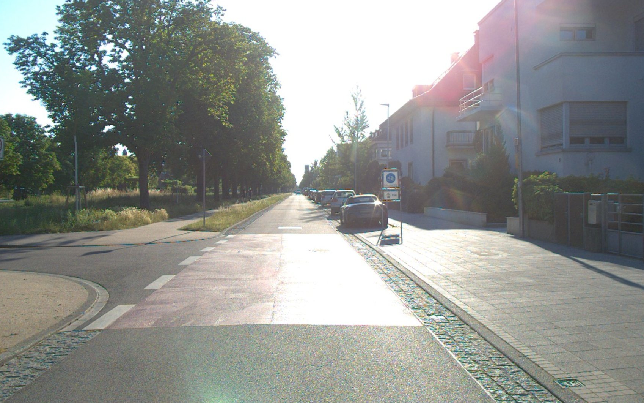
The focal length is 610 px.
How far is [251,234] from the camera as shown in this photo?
73.6 ft

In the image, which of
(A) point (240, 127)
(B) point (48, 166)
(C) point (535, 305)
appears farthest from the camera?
(B) point (48, 166)

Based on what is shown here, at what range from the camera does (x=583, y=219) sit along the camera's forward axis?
14.2 metres

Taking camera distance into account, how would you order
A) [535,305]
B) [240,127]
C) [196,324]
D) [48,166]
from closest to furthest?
1. [196,324]
2. [535,305]
3. [240,127]
4. [48,166]

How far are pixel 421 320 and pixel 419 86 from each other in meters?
48.3

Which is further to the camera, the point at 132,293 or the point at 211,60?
the point at 211,60

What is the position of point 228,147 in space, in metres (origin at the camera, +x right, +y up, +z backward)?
(-9.32, 5.11, -60.57)

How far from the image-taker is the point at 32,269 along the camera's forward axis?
12.6 m

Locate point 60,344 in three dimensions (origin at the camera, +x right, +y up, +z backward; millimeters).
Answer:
(-2769, -1443, -6469)

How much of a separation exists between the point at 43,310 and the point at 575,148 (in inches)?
756

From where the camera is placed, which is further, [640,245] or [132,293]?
[640,245]

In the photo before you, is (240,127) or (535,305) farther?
(240,127)

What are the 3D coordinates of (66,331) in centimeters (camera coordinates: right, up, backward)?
(-299, -145, -713)

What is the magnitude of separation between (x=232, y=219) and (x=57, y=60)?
39.1ft

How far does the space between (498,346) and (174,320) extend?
380 centimetres

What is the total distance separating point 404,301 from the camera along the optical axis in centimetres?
872

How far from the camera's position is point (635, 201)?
57.4ft

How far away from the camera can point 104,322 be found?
24.8ft

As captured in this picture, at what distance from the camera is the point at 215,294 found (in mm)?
9328

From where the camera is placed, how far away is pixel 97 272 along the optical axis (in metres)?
12.0

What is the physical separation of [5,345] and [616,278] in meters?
8.58

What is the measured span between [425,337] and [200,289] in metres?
4.40

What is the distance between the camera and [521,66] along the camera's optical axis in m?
26.1
